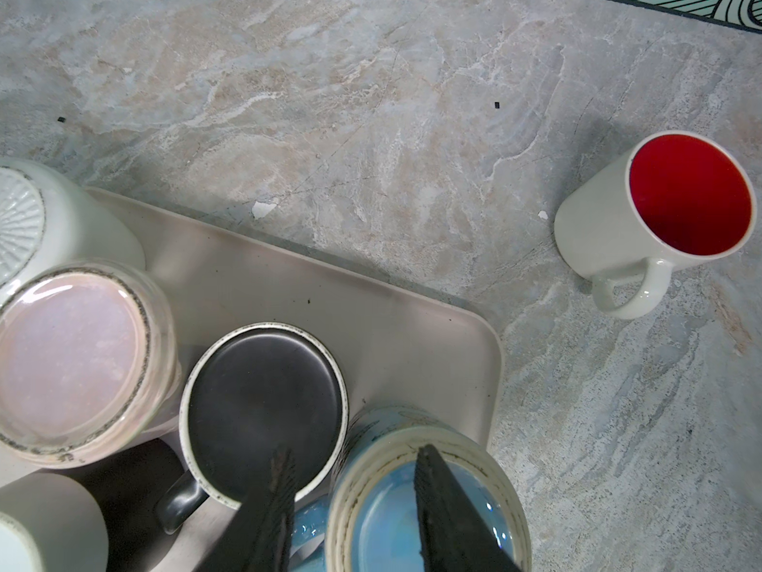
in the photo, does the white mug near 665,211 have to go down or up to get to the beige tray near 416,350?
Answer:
down
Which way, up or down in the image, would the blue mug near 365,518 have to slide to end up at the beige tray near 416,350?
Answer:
up
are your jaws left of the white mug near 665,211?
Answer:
yes
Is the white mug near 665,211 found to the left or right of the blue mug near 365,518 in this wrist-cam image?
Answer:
right
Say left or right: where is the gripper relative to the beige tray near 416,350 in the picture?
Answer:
left
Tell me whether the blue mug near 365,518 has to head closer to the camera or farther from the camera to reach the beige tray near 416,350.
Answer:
farther
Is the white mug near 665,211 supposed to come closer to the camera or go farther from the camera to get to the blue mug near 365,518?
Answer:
closer
